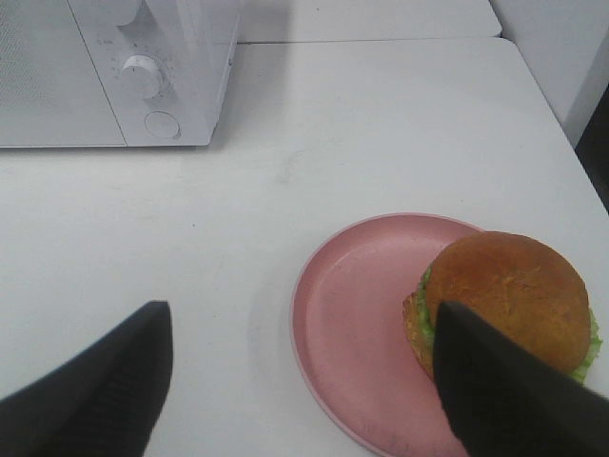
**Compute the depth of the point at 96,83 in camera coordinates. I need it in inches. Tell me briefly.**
Roughly 18.5 inches from the viewpoint.

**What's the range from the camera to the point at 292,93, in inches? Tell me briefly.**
It's about 24.2 inches away.

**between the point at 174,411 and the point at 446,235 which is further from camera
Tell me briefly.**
The point at 446,235 is farther.

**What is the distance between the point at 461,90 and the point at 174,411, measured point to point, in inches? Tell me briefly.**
Approximately 19.5 inches.

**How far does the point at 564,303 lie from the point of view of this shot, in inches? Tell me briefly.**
The depth is 11.3 inches.

